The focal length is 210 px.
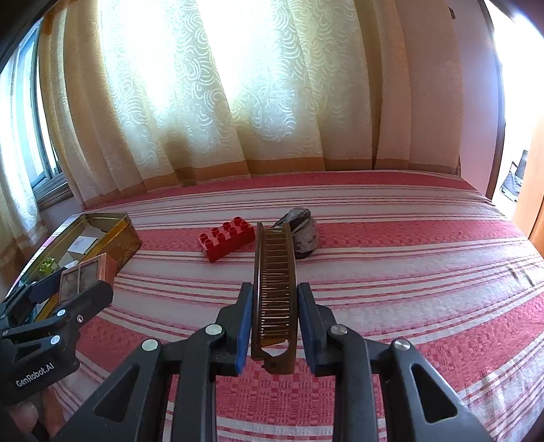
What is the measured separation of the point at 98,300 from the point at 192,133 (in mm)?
361

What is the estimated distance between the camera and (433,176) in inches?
14.56

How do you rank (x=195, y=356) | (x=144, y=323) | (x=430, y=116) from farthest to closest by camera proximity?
(x=430, y=116)
(x=144, y=323)
(x=195, y=356)

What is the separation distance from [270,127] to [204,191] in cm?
17.9

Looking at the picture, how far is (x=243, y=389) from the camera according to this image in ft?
0.369

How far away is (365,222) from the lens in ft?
0.854

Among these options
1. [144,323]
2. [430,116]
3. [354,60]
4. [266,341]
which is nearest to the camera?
[266,341]

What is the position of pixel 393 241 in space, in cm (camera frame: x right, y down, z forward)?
(14.3, 2.3, 22.2)

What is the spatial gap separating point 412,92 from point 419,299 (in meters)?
0.377

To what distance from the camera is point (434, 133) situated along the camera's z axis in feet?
1.084

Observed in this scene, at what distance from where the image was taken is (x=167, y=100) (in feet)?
1.174

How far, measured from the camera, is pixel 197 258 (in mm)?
240

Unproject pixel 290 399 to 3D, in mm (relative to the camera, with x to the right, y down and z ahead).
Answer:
(12, 118, 103)

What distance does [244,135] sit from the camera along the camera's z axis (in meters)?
0.392

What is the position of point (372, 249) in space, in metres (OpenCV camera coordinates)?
(0.111, 0.031, 0.216)

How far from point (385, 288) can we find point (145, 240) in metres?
0.325

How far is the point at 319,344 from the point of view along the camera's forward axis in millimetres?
68

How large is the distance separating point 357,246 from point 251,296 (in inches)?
6.29

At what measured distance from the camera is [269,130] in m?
0.375

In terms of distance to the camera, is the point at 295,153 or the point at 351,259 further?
the point at 295,153

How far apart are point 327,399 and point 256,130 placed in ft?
1.348

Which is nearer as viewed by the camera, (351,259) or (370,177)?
(351,259)

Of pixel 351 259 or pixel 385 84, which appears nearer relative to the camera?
pixel 351 259
